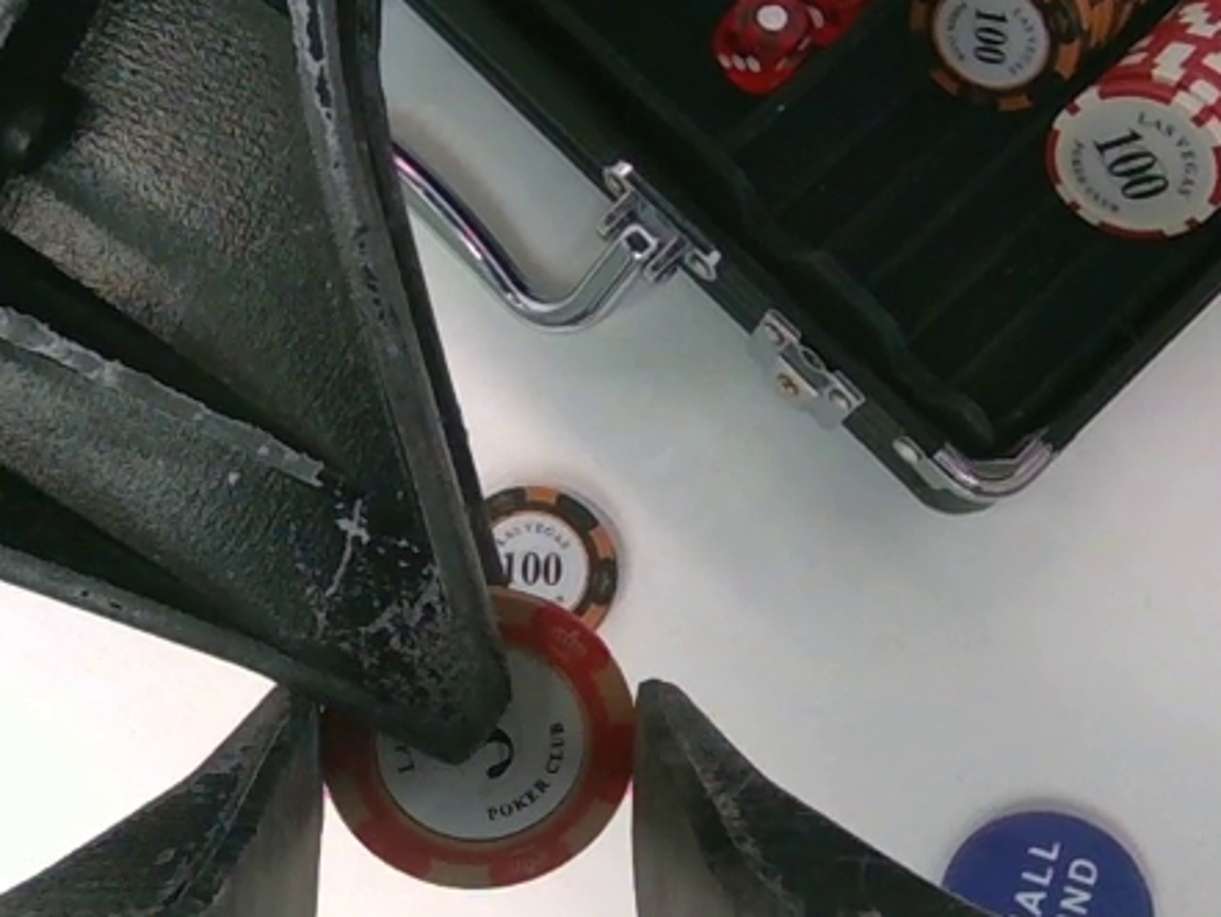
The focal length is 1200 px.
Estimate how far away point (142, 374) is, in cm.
11.7
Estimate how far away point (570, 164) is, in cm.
30.2
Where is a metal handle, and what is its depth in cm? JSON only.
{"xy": [645, 249], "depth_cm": 27.0}
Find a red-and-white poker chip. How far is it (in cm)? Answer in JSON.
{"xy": [473, 824], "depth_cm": 15.1}
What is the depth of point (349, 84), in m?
0.108
